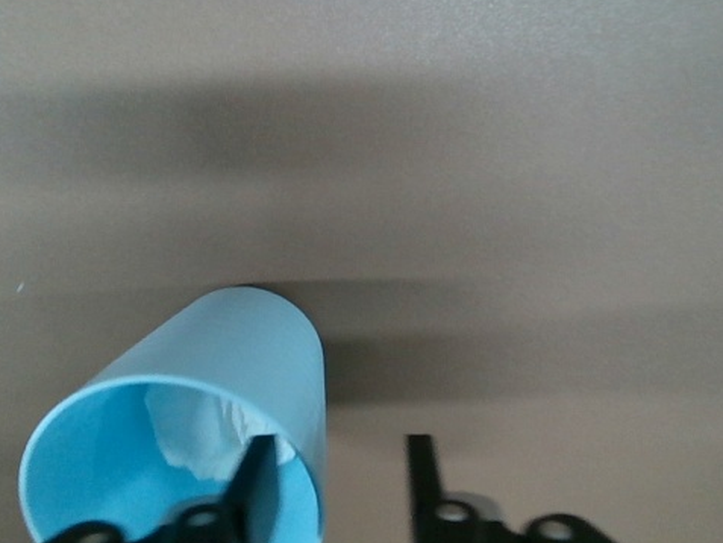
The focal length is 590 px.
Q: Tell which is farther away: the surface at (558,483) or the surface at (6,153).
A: The surface at (558,483)
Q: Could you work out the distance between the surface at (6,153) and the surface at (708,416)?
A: 0.280 meters
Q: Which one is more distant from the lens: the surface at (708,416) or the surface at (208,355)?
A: The surface at (708,416)
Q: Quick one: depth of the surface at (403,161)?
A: 0.200 meters
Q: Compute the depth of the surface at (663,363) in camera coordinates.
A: 0.220 meters
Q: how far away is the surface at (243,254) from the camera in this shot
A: 0.216 meters
